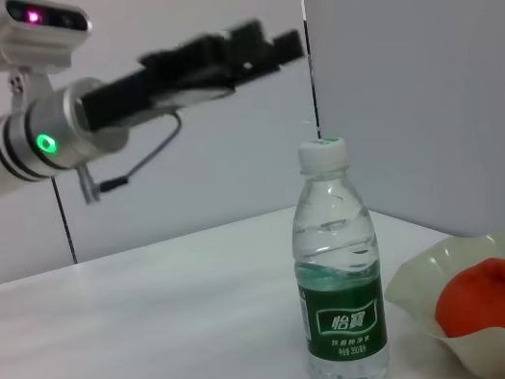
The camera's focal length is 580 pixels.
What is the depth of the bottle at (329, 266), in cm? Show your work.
Real size ≈ 5.7 cm
Edges: (295, 271), (378, 261)
Apparent size = √((378 − 295)² + (271 − 261)²) = 84 px
Distance = focal length × real size ÷ apparent size = 580 × 5.7 ÷ 84 = 39.4 cm
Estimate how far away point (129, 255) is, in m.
0.819
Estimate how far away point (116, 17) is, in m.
0.787
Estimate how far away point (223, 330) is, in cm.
54.9
